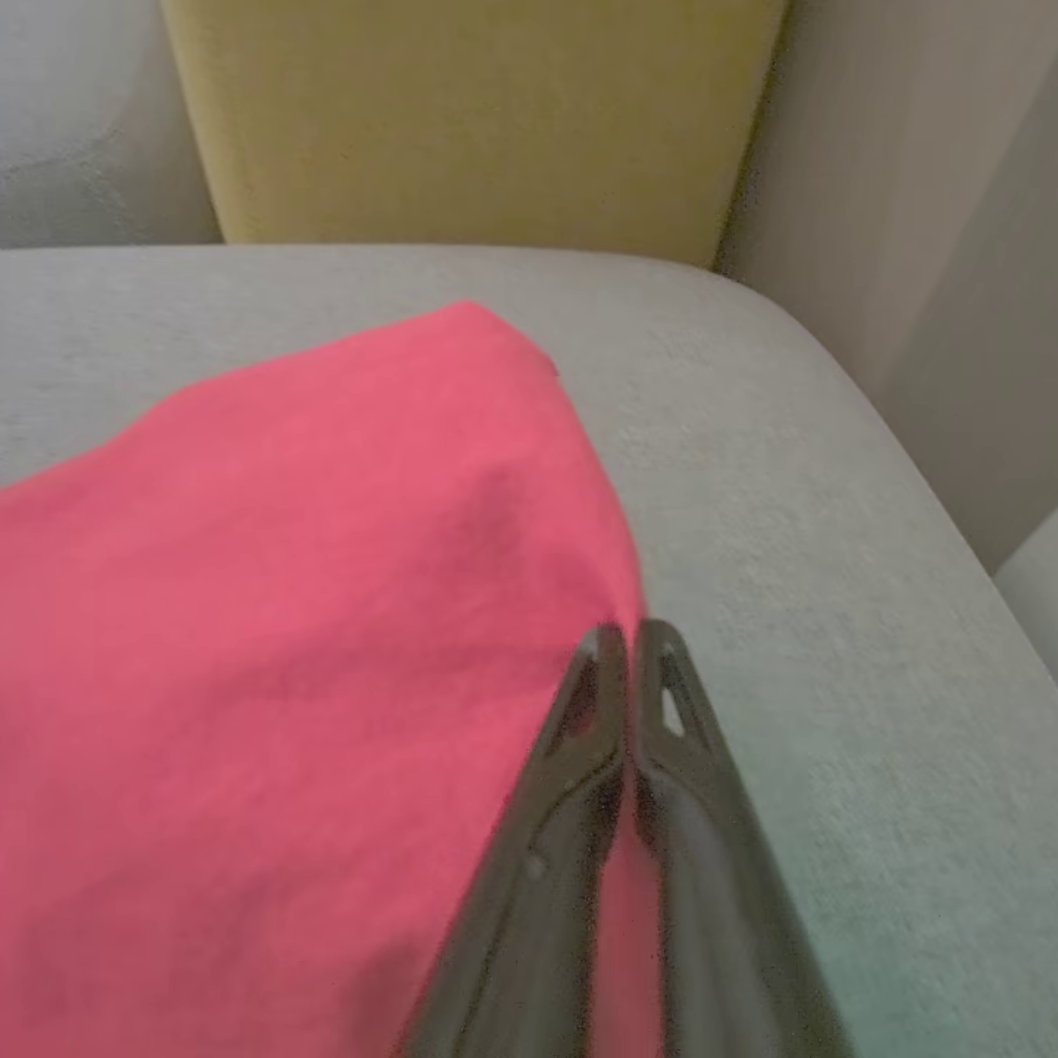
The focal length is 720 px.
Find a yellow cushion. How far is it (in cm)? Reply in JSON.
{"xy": [532, 122], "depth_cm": 36.5}
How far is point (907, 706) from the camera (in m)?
0.214
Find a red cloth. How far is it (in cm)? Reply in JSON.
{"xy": [108, 732], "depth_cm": 14.9}
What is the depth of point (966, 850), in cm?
18.8
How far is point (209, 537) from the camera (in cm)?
18.2
